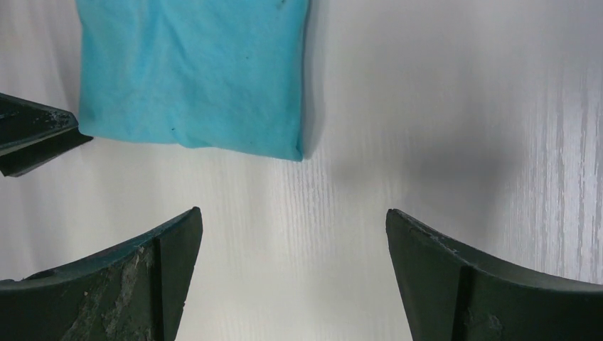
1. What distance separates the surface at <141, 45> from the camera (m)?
0.244 m
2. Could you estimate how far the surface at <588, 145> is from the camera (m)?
0.123 m
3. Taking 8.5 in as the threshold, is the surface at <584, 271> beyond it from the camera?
no
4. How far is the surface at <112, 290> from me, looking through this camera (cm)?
7.7 cm
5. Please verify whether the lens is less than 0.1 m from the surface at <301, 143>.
no
